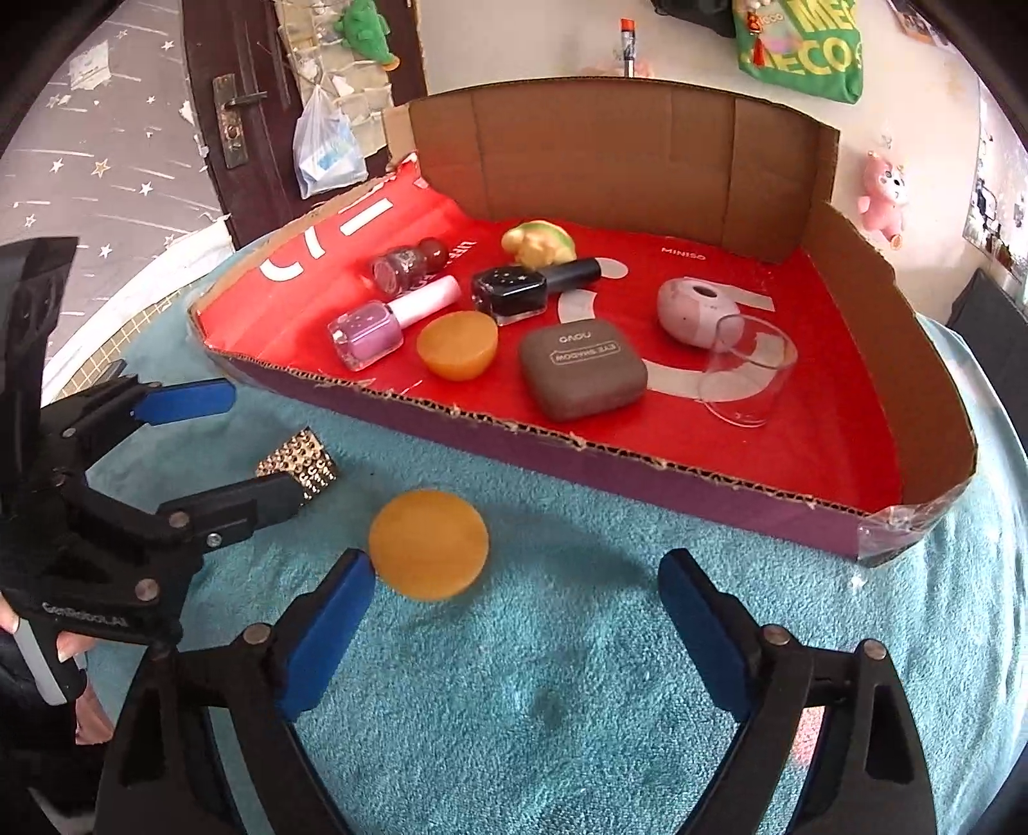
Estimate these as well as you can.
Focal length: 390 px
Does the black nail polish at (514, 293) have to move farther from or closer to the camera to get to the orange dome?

closer

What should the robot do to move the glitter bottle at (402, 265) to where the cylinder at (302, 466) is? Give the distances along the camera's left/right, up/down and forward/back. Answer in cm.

left: 1.0cm, down: 12.4cm and back: 9.0cm

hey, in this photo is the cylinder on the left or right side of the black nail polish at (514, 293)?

left

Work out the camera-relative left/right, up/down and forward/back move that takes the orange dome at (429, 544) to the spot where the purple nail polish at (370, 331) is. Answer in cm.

left: 4.8cm, up: 8.8cm and forward: 7.0cm

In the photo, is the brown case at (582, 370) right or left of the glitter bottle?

right

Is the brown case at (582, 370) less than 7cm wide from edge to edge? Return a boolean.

true

